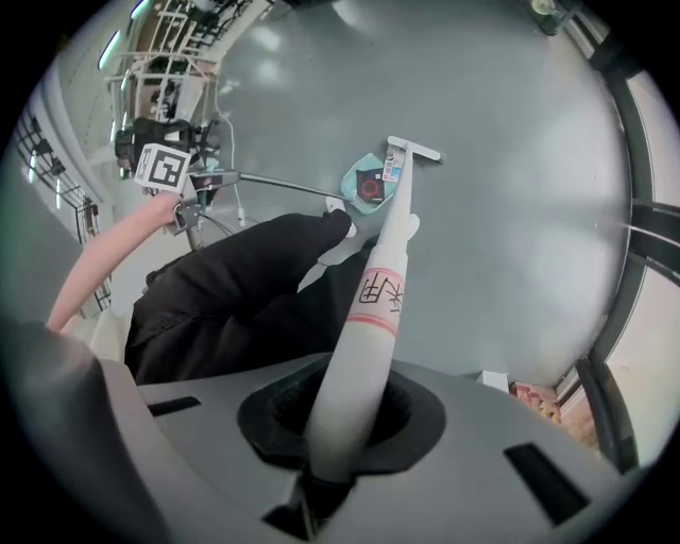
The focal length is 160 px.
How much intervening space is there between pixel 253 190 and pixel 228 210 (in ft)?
2.355

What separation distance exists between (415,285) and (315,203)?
0.815 meters

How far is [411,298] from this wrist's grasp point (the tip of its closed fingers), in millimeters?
891

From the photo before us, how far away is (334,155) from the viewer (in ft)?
2.703

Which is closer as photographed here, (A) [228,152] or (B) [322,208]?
(B) [322,208]

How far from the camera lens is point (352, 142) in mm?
744

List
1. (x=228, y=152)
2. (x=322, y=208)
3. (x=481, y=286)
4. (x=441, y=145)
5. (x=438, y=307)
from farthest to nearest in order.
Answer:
(x=228, y=152), (x=322, y=208), (x=438, y=307), (x=481, y=286), (x=441, y=145)

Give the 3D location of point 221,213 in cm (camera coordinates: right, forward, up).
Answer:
(-169.8, 187.1, 82.5)

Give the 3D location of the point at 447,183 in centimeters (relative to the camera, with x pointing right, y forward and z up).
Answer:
(47.8, 59.6, 40.1)

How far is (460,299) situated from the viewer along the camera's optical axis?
0.737 m

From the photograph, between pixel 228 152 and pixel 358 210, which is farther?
pixel 228 152

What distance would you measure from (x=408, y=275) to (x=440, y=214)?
1.191ft

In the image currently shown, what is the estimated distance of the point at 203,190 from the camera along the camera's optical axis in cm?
24.6

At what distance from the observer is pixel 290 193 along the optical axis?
3.599ft

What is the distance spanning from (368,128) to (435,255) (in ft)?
2.473

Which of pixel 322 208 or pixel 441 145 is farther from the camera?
pixel 322 208

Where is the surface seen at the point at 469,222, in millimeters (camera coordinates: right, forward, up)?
(579, 606, 224)

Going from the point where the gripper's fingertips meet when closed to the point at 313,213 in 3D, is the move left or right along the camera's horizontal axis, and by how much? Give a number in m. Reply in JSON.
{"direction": "left", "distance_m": 0.186}

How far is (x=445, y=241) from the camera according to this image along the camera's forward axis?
694 mm

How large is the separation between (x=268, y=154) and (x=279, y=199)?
0.411 meters

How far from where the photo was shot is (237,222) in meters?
1.685

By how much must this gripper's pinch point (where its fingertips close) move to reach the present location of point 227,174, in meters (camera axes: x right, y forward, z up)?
(-0.235, 0.160, 0.258)

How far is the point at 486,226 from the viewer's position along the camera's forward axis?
56.8 cm

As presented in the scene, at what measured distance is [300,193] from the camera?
1.050 metres

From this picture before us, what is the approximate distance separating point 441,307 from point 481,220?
1.642 ft

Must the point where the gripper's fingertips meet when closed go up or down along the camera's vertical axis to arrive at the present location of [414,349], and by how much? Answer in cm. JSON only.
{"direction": "down", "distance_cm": 48.5}

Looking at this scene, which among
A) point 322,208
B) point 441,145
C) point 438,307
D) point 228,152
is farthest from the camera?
point 228,152
